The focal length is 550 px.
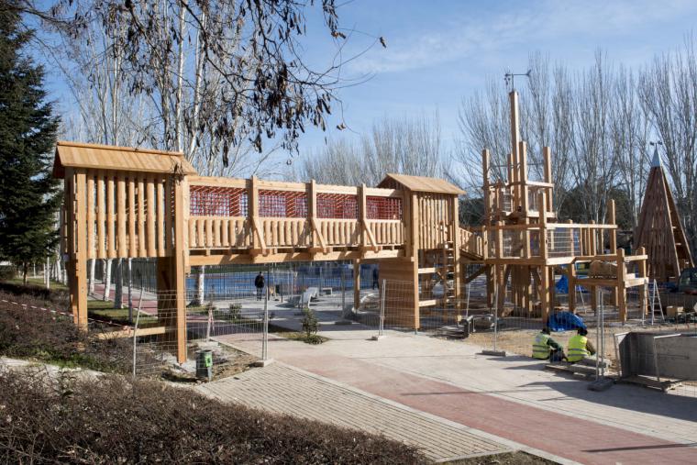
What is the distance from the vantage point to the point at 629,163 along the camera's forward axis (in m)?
31.0

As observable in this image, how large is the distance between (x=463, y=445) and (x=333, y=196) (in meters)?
10.3

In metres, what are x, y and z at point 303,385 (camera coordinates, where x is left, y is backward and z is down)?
(0.86, -10.33, 2.90)

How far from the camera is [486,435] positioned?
7.41 m

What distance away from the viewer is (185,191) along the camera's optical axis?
12.7m

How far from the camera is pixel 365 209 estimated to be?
16.7 metres

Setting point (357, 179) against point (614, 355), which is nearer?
point (614, 355)

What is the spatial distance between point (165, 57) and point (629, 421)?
8429 millimetres

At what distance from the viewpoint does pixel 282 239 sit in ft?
48.2

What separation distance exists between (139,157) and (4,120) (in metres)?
13.6

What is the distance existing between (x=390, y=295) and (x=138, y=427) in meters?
14.8

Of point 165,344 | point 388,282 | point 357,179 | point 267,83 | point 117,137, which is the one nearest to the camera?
point 267,83

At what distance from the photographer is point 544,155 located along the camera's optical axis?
21078mm

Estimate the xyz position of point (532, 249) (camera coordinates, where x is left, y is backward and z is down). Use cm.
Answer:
(-674, -2002, 60)

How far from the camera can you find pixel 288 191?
14.9 metres

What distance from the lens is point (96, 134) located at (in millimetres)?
25016

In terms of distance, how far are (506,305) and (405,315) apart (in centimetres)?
578

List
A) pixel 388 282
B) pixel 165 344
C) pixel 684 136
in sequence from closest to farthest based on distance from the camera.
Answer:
pixel 165 344, pixel 388 282, pixel 684 136

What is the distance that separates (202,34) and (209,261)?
7.50 metres

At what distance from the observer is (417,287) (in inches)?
702

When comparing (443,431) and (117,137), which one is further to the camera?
(117,137)

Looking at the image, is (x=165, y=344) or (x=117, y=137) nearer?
(x=165, y=344)

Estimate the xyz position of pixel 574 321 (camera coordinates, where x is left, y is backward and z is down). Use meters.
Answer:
(-7.09, -17.12, 2.79)
